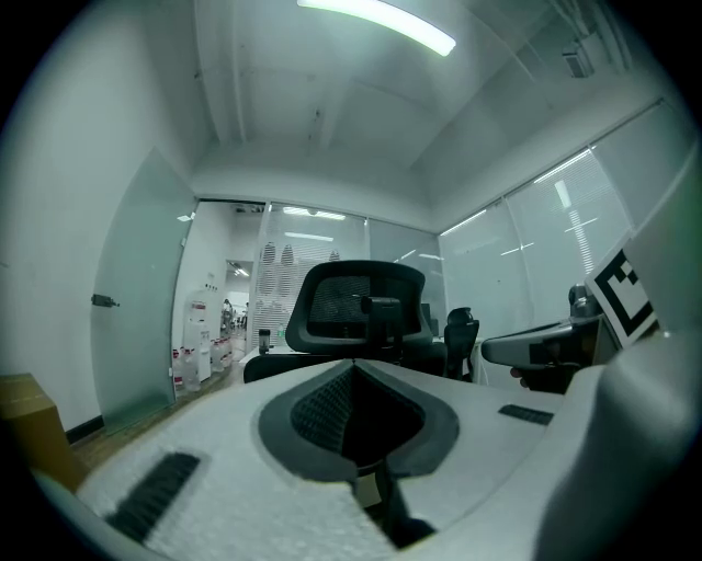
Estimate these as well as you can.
Q: Point to a chair, then give the depth in meters.
A: column 357, row 306, 0.33 m
